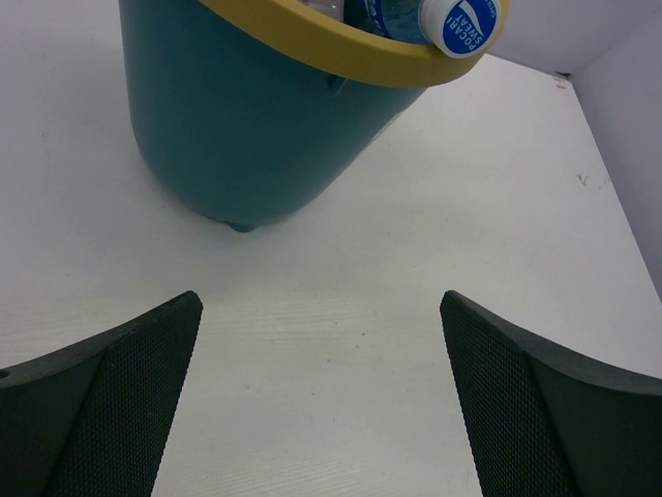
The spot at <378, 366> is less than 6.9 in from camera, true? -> No.
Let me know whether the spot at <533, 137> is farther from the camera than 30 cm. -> Yes.
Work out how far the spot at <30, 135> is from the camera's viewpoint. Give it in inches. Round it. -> 14 in.
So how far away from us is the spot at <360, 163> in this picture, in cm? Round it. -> 52 cm.
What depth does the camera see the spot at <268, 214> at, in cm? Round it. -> 37 cm.
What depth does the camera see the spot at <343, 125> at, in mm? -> 238 mm.
